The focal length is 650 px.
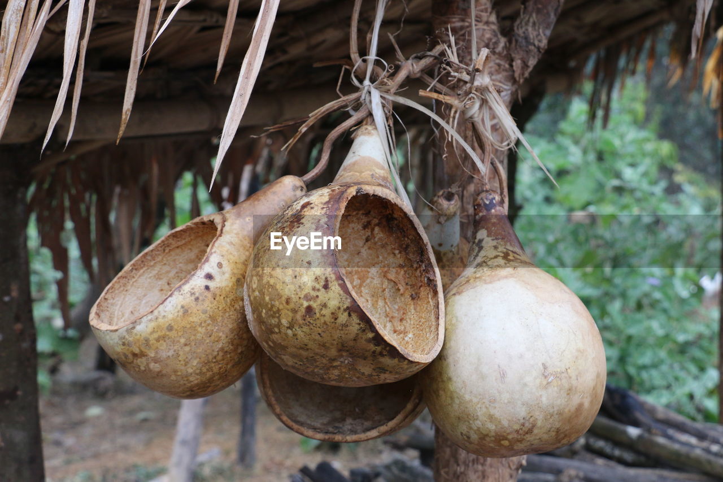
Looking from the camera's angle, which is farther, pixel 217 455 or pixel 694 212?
pixel 694 212

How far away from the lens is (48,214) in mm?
2068

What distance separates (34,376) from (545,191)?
4.57 meters

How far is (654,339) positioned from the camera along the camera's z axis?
3863 millimetres

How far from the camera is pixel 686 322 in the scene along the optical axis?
4090 millimetres

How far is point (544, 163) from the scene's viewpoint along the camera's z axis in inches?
204

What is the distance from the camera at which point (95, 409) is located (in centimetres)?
438

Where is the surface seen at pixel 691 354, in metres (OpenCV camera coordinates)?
(2.02, 0.69, 3.97)

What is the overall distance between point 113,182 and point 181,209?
2637 mm

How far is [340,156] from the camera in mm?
2701

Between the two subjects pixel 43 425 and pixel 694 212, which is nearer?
pixel 43 425

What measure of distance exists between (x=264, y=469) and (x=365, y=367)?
3.02 m

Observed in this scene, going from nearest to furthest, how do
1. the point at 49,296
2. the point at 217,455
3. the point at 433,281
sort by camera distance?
the point at 433,281 → the point at 217,455 → the point at 49,296

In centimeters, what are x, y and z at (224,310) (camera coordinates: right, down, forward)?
(-18, 9, 87)

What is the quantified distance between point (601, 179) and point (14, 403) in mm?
4307

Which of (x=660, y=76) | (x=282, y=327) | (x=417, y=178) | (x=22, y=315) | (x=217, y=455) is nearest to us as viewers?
(x=282, y=327)

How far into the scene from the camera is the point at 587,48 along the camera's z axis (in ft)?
7.45

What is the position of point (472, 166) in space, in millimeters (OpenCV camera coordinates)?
(184, -124, 1076)

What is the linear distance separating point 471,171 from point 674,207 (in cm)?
481

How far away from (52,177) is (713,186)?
758cm

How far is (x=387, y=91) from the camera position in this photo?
0.98 m

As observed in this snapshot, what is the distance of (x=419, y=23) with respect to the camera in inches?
68.6
